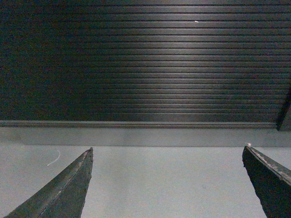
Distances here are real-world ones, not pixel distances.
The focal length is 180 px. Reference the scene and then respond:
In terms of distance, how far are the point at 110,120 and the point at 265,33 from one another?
668 mm

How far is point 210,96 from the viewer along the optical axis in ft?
2.452

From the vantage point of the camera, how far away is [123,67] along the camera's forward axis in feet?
2.273

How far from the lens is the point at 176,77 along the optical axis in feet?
2.337

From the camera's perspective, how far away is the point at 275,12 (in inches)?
23.23

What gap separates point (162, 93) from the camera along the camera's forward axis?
0.750m

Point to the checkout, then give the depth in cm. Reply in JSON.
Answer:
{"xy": [145, 64], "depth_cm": 68.8}

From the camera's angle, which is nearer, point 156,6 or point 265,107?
point 156,6

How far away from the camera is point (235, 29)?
622 millimetres

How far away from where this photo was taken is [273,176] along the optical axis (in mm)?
76

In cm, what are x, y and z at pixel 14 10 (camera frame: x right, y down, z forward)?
(-44.0, -33.3, 59.6)

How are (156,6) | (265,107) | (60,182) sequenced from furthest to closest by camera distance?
(265,107)
(156,6)
(60,182)

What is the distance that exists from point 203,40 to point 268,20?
0.700ft

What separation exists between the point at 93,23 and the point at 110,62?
13.9 centimetres

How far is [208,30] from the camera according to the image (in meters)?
0.623

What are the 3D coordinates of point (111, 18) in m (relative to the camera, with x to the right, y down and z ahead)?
(-0.127, -0.314, 0.609)

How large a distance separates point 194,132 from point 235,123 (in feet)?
0.609
